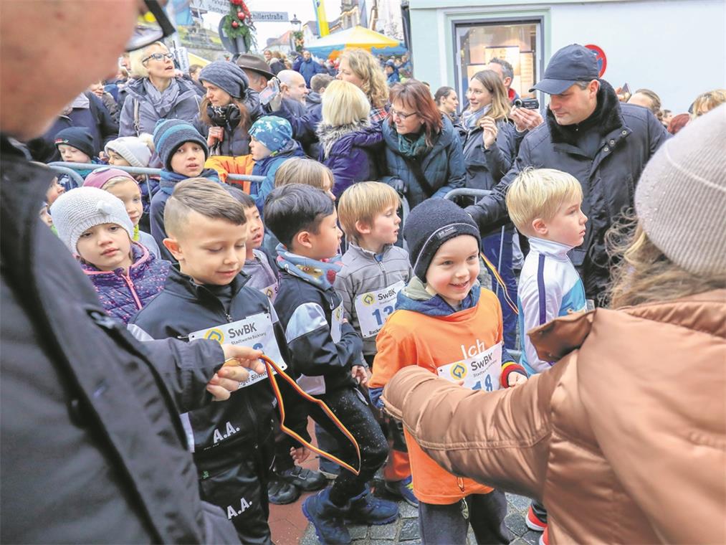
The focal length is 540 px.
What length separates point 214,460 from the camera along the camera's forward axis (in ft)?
6.69

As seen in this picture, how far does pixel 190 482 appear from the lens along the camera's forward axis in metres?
0.97

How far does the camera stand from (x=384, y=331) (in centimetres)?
216

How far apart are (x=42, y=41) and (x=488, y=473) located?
44.1 inches

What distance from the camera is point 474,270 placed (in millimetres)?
2219

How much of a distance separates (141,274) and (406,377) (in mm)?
1629

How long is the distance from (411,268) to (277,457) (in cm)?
131

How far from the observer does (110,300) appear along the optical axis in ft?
7.91

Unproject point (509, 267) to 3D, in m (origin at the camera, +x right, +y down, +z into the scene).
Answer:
(1.24, -0.04, 4.54)

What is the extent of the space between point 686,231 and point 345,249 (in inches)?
145

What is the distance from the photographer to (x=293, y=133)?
5.43 metres

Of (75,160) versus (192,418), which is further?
(75,160)

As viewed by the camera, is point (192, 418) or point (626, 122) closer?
point (192, 418)

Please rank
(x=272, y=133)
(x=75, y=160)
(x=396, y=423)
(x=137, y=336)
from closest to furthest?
(x=137, y=336), (x=396, y=423), (x=272, y=133), (x=75, y=160)

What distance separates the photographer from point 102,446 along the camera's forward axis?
2.63 feet

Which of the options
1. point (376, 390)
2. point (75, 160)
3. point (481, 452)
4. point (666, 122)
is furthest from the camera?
point (666, 122)

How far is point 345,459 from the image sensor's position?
105 inches

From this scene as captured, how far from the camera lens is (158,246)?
3682mm

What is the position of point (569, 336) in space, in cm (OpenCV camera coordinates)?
(40, 12, 104)

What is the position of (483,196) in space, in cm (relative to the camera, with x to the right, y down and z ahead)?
(91, -57, 405)

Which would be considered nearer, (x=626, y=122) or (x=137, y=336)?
(x=137, y=336)

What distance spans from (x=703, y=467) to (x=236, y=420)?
64.7 inches

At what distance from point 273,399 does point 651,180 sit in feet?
5.52
